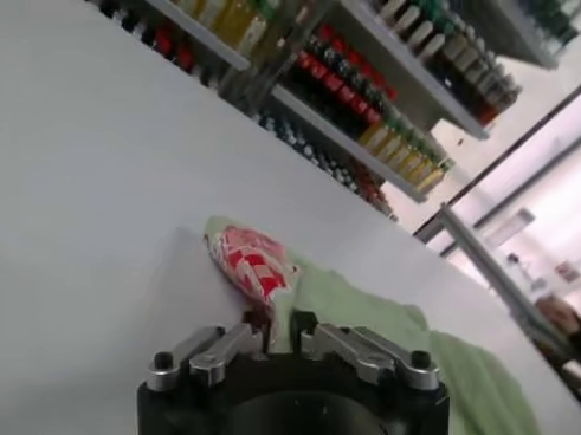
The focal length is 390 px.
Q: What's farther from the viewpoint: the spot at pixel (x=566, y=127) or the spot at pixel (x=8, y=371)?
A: Given the spot at pixel (x=566, y=127) and the spot at pixel (x=8, y=371), the farther one from the lens is the spot at pixel (x=566, y=127).
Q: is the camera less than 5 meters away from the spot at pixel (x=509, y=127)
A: yes
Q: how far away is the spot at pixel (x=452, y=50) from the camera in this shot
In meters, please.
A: From the viewpoint of this photo, the spot at pixel (x=452, y=50) is 1.45 meters away.
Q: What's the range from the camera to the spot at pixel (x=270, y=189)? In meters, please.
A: Measured from the camera, the spot at pixel (x=270, y=189) is 0.45 meters away.
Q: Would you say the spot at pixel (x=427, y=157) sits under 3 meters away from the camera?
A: yes
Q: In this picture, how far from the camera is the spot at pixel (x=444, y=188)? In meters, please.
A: Measured from the camera, the spot at pixel (x=444, y=188) is 2.44 meters away.
